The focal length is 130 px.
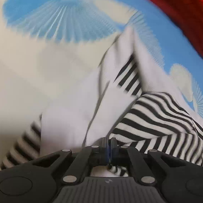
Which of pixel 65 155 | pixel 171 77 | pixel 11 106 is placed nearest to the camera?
pixel 65 155

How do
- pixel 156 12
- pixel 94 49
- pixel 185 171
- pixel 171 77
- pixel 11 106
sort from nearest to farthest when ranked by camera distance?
pixel 185 171, pixel 11 106, pixel 94 49, pixel 171 77, pixel 156 12

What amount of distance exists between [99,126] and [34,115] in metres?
0.09

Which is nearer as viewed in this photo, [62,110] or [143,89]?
[62,110]

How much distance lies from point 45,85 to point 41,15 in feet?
0.46

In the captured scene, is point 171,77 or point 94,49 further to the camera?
point 171,77

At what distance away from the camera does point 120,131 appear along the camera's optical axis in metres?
0.17

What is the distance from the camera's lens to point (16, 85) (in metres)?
0.14

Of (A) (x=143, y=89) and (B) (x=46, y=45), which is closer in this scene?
(B) (x=46, y=45)

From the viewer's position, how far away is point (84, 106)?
0.18 m

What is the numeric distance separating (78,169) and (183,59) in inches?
19.18

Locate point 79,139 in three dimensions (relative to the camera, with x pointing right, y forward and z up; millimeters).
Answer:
(-28, 163, -48)

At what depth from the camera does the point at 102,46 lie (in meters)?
0.23

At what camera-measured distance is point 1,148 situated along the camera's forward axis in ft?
0.38

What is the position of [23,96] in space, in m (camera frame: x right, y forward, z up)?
(-0.098, 0.146, 0.008)

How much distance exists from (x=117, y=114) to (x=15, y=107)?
13.9 cm

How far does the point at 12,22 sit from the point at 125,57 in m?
0.21

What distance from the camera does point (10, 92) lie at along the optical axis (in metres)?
0.14

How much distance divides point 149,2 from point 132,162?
62.6 centimetres

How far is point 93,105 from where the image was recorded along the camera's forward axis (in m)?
0.19

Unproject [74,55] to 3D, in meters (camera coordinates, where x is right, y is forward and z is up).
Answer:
(-0.042, 0.195, 0.071)

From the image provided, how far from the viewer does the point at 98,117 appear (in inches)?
7.09

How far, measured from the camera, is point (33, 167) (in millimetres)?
64
